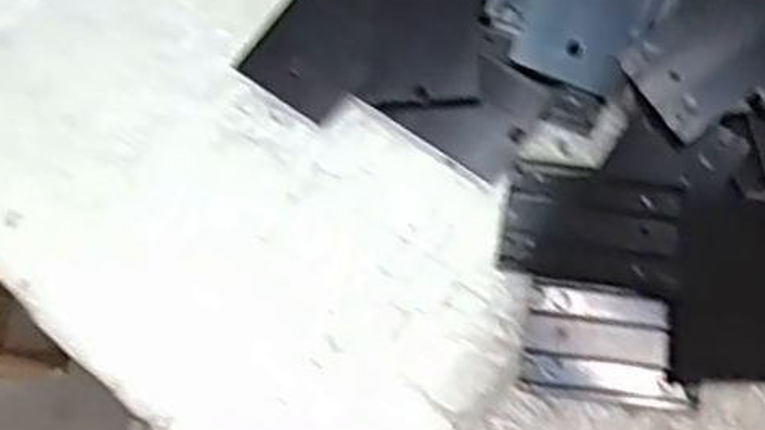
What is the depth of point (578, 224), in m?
0.296
